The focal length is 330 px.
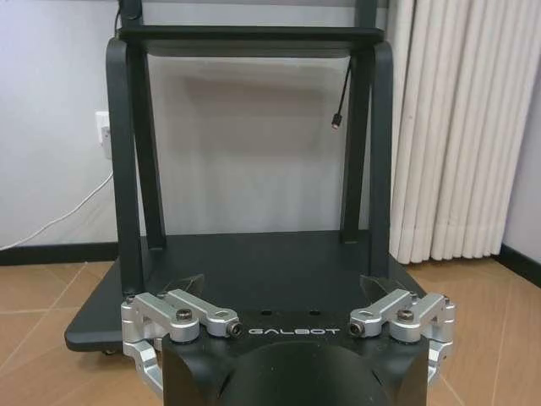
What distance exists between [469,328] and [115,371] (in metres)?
0.733

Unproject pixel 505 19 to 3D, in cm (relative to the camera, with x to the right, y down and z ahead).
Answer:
(55.8, -43.4, 76.6)

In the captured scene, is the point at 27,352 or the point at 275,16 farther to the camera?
the point at 275,16

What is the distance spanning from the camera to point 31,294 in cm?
83.7

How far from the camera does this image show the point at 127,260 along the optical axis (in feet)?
2.208

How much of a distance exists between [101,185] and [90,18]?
420 millimetres

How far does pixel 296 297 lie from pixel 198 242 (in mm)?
361

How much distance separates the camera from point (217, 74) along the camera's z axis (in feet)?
2.865

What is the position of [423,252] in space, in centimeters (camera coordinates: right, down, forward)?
(44.8, 13.3, 93.4)

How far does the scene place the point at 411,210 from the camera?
88.8 cm

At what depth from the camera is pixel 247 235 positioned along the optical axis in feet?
3.166

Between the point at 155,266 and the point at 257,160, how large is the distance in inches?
15.81

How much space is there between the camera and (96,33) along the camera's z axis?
811 mm

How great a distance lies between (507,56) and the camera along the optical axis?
2.597ft

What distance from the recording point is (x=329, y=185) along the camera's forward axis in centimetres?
101.0

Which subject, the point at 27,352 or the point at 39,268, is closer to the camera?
the point at 27,352

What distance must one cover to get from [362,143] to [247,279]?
0.436 m

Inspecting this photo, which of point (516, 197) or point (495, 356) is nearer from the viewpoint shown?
point (495, 356)

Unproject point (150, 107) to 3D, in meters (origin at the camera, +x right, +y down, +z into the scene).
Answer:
(-0.274, -0.232, 0.781)

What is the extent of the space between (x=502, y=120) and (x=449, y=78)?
0.190 m

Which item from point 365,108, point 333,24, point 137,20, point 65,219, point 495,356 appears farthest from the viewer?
point 65,219

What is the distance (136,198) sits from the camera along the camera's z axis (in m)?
0.665

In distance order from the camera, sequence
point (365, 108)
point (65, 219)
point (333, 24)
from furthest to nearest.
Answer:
point (65, 219) > point (333, 24) > point (365, 108)
